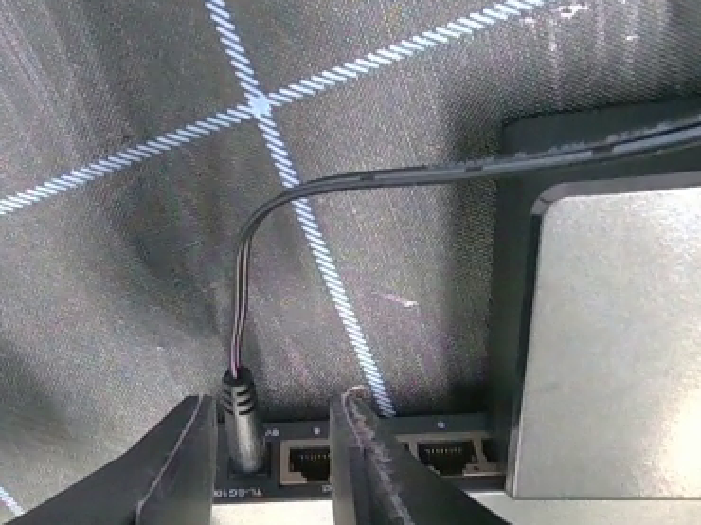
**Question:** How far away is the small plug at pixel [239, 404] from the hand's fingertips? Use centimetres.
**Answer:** Around 1.2 centimetres to the small plug at pixel [239, 404].

